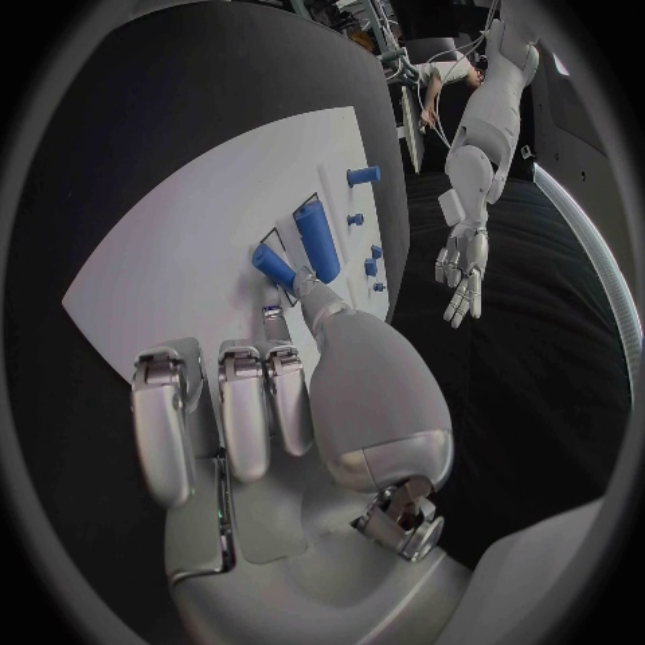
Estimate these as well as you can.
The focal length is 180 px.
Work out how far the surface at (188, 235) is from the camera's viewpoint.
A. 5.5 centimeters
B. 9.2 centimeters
B. 9.2 centimeters
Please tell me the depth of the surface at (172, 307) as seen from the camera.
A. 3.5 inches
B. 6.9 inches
A. 3.5 inches
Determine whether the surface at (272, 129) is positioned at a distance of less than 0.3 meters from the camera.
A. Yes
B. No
A. Yes
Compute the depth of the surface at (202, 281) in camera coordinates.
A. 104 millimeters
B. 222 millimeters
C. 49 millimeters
A. 104 millimeters
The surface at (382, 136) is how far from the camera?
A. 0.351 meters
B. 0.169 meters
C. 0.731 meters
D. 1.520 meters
A. 0.351 meters
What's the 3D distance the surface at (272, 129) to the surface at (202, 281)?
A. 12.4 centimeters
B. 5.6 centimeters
A. 12.4 centimeters
